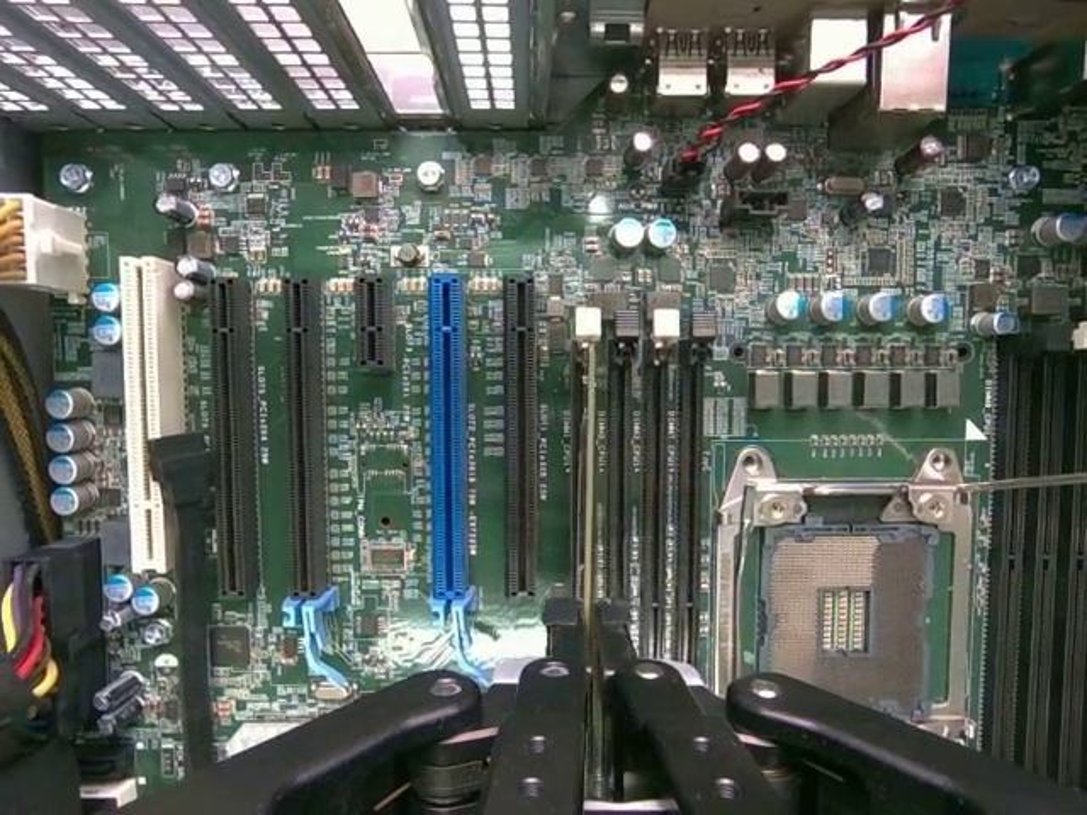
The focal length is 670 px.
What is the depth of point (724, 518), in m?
0.192
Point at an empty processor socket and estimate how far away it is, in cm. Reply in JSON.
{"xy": [844, 612], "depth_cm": 19.7}
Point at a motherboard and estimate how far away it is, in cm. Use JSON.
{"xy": [408, 221], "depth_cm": 19.1}
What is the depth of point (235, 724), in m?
0.200
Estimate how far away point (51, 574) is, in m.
0.175
